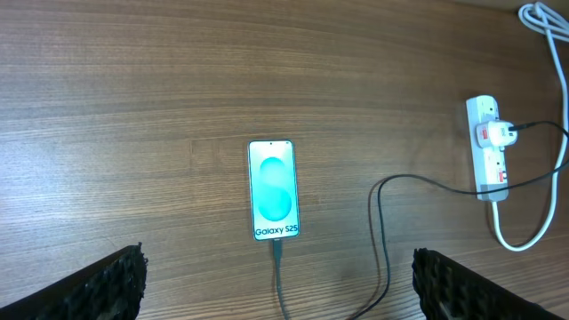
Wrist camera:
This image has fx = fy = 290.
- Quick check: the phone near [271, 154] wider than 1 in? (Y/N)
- Y
